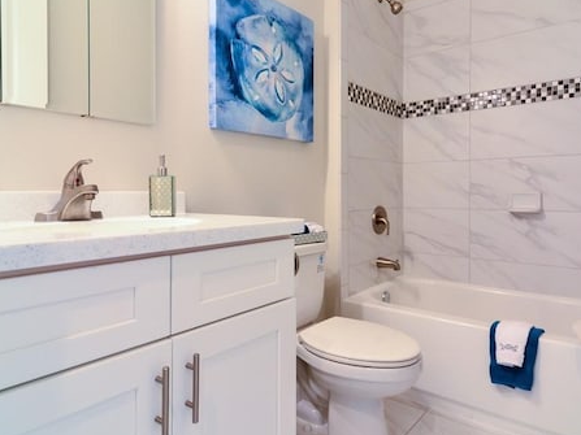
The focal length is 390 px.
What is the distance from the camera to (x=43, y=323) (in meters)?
0.61

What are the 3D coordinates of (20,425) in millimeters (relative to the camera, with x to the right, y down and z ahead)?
(-376, 291, 601)

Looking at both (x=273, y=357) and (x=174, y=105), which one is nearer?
(x=273, y=357)

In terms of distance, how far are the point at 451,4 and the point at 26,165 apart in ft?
7.84

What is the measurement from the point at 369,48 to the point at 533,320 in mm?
1783

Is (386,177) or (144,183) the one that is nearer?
(144,183)

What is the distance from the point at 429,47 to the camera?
7.84ft

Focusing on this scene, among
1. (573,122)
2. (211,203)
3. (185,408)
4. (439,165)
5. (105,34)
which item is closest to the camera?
(185,408)

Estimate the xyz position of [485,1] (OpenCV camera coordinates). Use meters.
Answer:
(1.16, -1.28, 2.16)

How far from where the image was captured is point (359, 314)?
2.01 m

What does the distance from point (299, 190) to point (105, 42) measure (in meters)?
1.03

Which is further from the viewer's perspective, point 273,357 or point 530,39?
point 530,39

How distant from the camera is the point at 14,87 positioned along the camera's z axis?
1.05m

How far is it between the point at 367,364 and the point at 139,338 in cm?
84

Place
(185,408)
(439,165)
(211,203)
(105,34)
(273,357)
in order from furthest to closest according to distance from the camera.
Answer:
1. (439,165)
2. (211,203)
3. (105,34)
4. (273,357)
5. (185,408)

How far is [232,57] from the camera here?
1565 millimetres

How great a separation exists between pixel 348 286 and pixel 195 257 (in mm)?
1403

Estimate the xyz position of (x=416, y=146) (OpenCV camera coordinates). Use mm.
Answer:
(836, -472, 2480)

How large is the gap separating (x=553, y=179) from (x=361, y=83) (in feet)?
3.88

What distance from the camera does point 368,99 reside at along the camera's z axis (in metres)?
2.23

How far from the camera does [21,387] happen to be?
0.60 meters

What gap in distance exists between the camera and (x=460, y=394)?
1681 millimetres

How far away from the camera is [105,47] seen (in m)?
1.22
